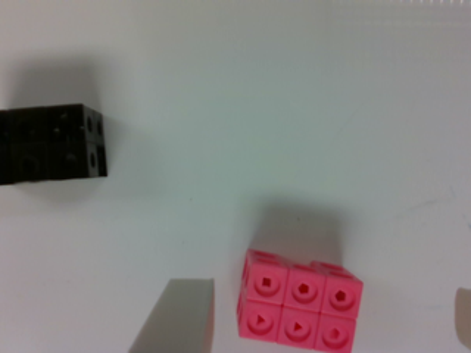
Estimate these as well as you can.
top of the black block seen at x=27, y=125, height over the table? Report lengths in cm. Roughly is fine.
4 centimetres
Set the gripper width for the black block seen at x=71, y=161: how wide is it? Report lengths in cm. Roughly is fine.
2 centimetres
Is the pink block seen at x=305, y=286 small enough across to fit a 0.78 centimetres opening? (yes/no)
no
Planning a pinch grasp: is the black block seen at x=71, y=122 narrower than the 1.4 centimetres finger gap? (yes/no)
no
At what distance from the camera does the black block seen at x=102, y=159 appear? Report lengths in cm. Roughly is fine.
26 centimetres
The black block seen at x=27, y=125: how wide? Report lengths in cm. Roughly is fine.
2 centimetres
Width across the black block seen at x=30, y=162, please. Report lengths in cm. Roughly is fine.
2 centimetres
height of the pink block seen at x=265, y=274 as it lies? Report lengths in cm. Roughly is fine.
4 centimetres
